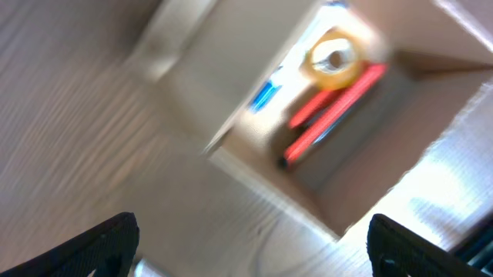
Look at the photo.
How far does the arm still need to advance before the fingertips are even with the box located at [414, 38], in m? 0.176 metres
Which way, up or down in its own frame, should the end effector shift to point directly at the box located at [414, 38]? up
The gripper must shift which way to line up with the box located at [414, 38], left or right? right
